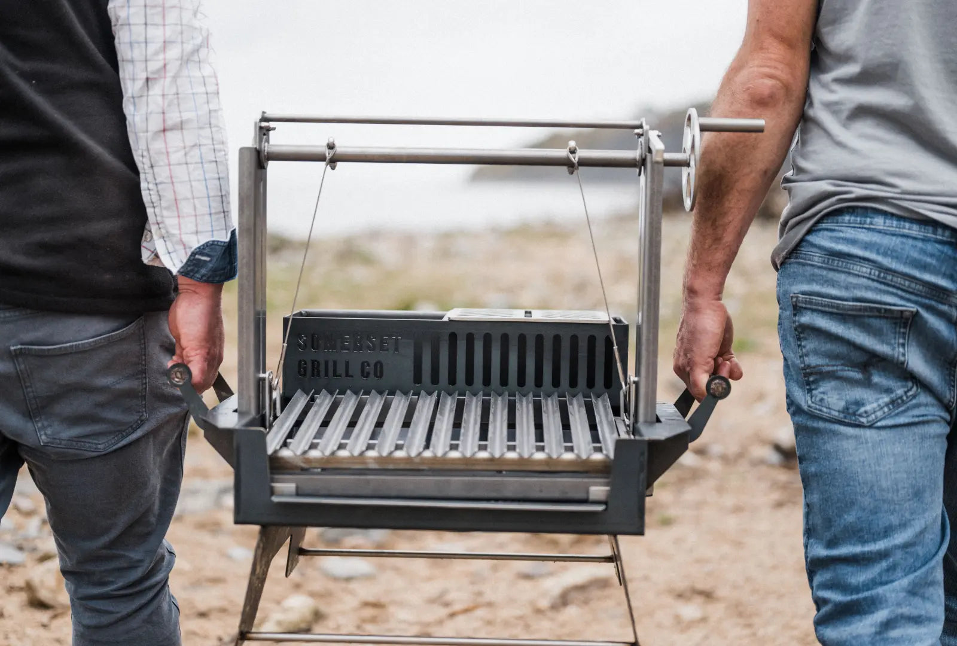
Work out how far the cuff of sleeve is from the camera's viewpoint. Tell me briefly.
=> From the lens, the cuff of sleeve is about 170 cm away.
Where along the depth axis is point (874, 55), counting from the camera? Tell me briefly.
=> The z-distance from the camera to point (874, 55) is 155 cm.
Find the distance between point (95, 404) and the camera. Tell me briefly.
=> The camera sees point (95, 404) at a depth of 170 cm.
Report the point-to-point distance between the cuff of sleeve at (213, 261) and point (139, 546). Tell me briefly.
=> The cuff of sleeve at (213, 261) and point (139, 546) sit about 37 cm from each other.
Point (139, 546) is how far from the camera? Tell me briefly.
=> Seen from the camera, point (139, 546) lies at a depth of 178 cm.
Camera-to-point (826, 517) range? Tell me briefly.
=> Relative to the camera, point (826, 517) sits at a depth of 156 cm.
